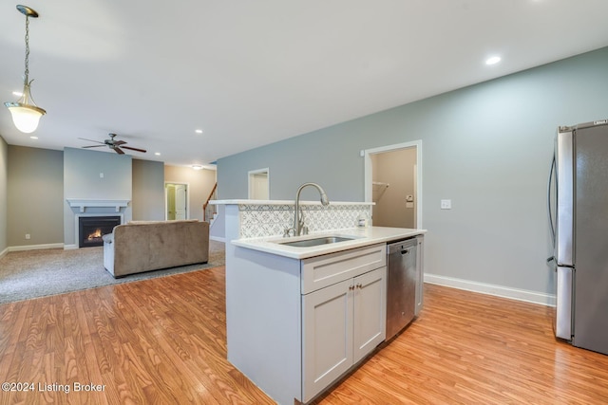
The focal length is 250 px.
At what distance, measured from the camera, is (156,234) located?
13.4ft

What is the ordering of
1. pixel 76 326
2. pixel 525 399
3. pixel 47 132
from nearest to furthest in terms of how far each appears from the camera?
pixel 525 399 < pixel 76 326 < pixel 47 132

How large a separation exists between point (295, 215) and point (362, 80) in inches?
82.7

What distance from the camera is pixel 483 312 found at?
2576mm

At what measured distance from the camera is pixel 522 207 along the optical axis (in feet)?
9.41

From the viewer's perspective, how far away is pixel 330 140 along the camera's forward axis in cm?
489

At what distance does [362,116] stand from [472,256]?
272 cm

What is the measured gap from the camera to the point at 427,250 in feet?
11.7

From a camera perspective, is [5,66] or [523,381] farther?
[5,66]

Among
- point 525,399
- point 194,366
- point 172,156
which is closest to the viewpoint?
point 525,399

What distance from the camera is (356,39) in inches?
90.6

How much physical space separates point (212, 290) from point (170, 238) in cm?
156

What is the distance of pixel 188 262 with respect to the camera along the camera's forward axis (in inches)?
178

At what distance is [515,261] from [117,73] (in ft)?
16.7

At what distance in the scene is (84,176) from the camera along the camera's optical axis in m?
6.51

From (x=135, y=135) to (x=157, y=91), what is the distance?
2.63 meters

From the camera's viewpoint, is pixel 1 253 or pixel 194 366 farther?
pixel 1 253

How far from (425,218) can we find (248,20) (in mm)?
3213

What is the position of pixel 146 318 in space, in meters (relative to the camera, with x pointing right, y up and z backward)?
(-1.57, -1.16, -2.48)

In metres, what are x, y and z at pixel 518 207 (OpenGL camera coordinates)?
(2.49, -0.06, -2.89)

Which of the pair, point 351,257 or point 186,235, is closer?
point 351,257

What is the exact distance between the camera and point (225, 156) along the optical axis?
25.4ft

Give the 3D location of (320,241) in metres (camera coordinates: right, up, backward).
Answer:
(0.14, -0.34, -2.16)
